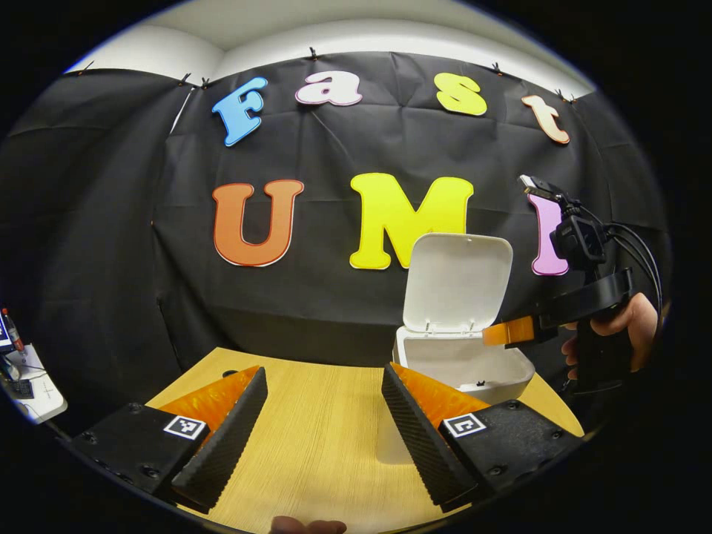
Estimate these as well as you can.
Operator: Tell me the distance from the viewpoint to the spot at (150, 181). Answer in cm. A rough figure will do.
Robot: 52 centimeters
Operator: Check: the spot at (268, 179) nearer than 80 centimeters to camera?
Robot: yes
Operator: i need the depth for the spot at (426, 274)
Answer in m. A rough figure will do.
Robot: 0.36 meters
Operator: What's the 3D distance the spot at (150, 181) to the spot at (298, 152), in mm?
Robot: 523 millimeters
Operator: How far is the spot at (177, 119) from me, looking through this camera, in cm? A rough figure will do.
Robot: 52 centimeters
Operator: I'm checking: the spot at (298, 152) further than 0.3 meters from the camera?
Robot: yes
